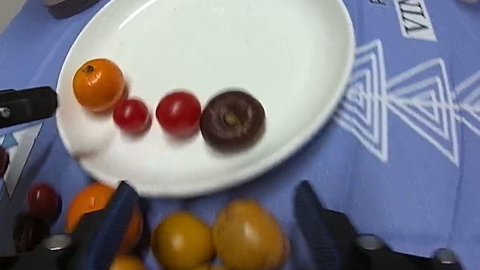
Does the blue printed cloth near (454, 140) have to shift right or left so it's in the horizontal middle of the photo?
Left.
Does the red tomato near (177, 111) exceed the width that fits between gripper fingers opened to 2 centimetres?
Yes.
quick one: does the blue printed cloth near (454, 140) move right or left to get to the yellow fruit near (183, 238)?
Left.
